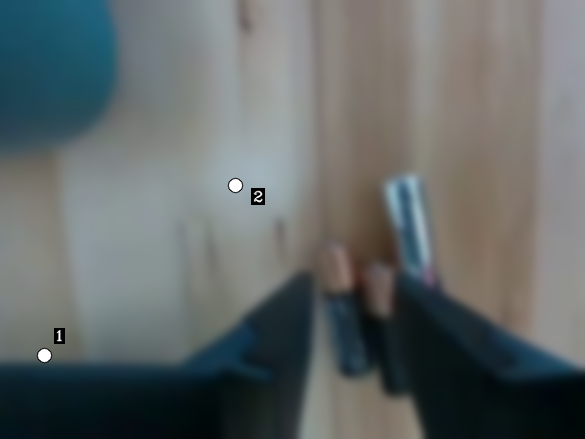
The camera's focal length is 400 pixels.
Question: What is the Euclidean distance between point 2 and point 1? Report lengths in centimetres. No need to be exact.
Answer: Approx. 10cm

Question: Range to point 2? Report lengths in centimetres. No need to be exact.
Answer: Approx. 14cm

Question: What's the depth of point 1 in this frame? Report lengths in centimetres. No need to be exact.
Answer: Approx. 16cm

